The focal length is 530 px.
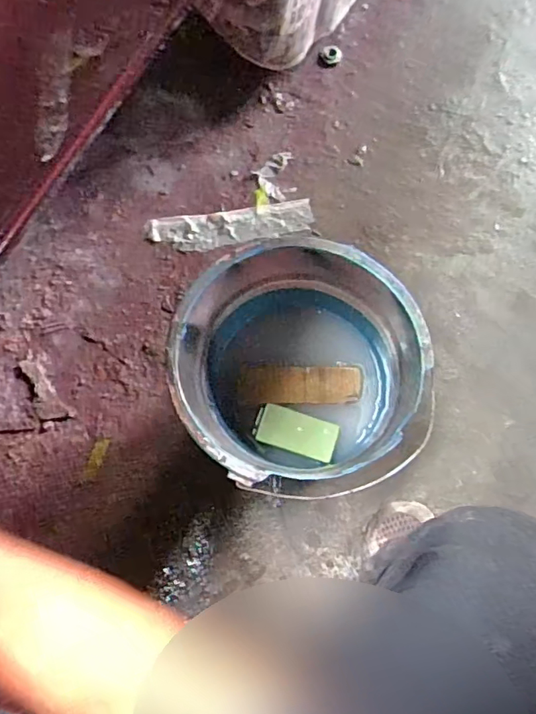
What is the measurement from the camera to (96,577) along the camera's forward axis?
1.148 ft

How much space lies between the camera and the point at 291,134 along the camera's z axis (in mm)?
853

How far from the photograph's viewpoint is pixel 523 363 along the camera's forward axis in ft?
2.173

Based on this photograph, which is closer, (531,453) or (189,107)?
(531,453)

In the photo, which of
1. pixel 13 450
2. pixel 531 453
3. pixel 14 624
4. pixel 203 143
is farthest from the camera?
pixel 203 143

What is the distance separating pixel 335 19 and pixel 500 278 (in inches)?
18.72

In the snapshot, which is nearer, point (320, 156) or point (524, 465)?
point (524, 465)

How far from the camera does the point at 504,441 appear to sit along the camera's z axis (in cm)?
64.7

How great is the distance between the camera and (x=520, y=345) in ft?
2.175

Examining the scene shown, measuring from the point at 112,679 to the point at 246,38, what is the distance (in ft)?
2.347

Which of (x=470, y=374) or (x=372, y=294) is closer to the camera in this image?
(x=372, y=294)

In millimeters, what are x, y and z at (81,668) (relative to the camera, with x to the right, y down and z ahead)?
(-113, 189, 318)

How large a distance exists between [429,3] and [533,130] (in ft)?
0.921

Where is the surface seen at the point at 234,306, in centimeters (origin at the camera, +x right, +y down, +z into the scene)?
(-3.9, -6.0, 64.1)

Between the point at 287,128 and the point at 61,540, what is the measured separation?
0.702 m

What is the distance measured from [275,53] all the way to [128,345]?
1.511 ft

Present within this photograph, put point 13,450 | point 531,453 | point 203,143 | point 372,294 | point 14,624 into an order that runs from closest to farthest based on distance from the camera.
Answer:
point 14,624 < point 372,294 < point 531,453 < point 13,450 < point 203,143

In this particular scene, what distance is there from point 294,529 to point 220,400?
0.211 meters

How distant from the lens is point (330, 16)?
2.660ft

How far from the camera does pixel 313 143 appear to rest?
84.7 cm

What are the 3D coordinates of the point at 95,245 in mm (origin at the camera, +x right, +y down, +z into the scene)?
(-261, -169, 835)

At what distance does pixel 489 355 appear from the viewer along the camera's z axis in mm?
695

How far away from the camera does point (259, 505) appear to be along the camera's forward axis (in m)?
0.721
